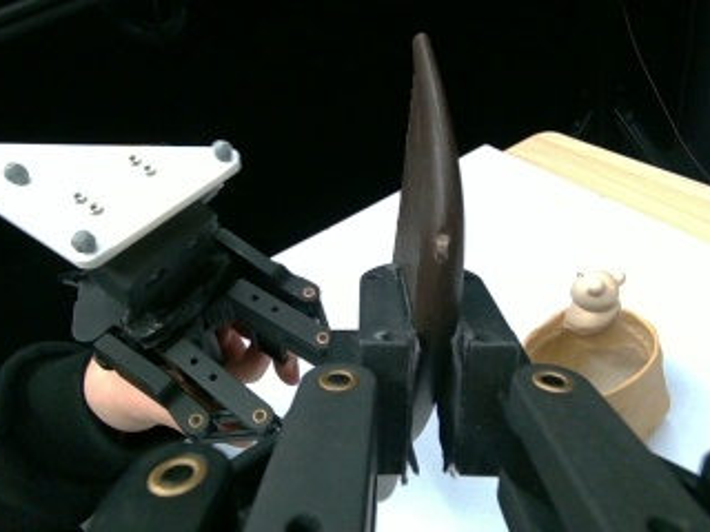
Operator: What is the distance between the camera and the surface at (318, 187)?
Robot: 1.20m
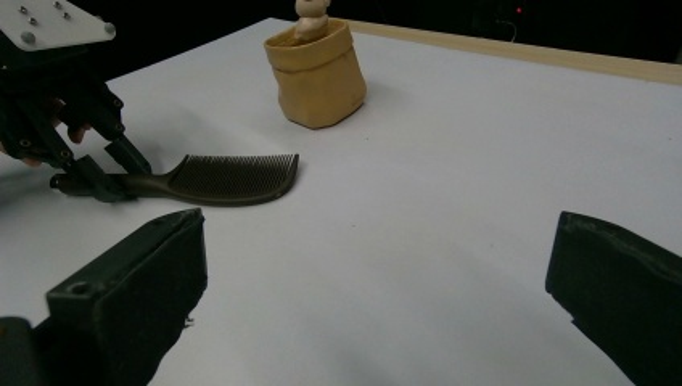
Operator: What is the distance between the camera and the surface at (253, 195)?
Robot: 0.26m
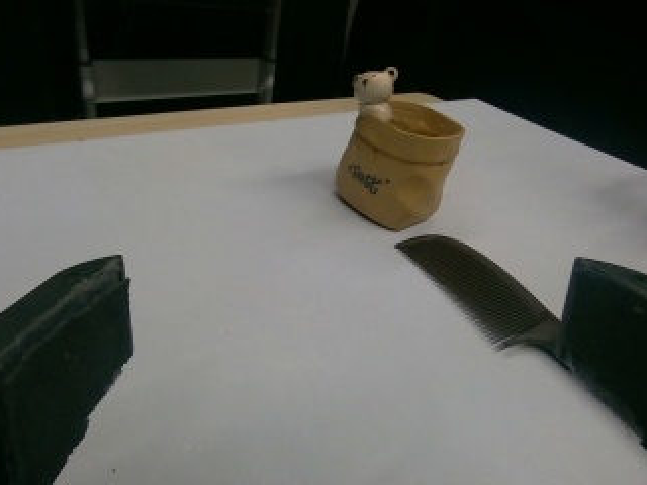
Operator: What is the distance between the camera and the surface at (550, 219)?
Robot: 0.40m
